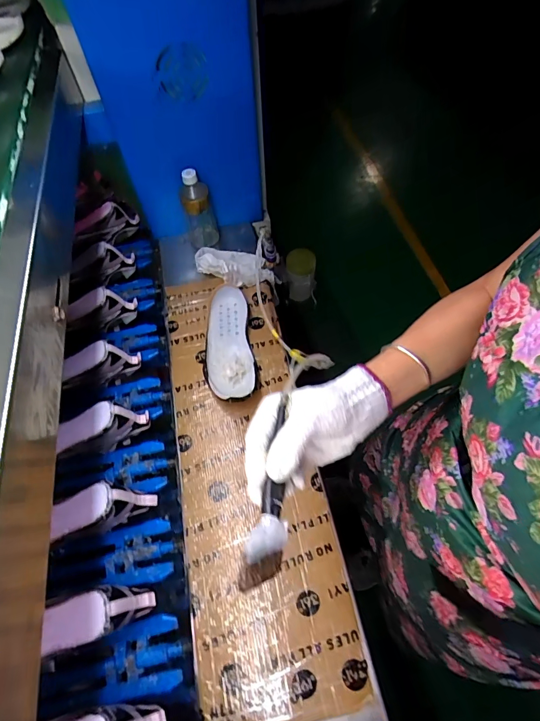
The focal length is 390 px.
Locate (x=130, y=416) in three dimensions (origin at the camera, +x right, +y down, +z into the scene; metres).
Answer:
(-0.243, 0.097, 0.676)

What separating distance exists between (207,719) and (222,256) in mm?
788

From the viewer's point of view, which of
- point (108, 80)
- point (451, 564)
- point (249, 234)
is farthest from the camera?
point (249, 234)

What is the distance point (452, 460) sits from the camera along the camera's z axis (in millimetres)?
387

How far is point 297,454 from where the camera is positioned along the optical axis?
32.1 centimetres

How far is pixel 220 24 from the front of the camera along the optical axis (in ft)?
1.993

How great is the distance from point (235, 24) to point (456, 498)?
772 millimetres

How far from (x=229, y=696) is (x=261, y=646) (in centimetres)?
6.6

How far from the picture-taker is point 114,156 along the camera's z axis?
76.7 centimetres

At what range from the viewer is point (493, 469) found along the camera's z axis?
27.2cm

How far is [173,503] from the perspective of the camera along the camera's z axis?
85.5cm

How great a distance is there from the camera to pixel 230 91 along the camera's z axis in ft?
2.557

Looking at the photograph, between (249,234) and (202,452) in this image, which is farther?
(249,234)

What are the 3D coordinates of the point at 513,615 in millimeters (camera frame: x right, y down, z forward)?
(219, 230, 349)

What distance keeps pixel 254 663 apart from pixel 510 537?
42.4cm

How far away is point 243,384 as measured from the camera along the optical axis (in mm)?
708

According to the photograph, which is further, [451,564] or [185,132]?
[185,132]

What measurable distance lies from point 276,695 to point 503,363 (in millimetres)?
510

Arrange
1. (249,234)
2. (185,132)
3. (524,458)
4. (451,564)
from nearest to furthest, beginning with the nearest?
1. (524,458)
2. (451,564)
3. (185,132)
4. (249,234)

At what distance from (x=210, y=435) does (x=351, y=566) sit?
2.403 feet

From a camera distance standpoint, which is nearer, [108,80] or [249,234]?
[108,80]

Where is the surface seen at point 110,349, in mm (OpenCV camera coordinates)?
(-299, -21, 724)

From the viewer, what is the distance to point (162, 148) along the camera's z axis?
2.550 feet
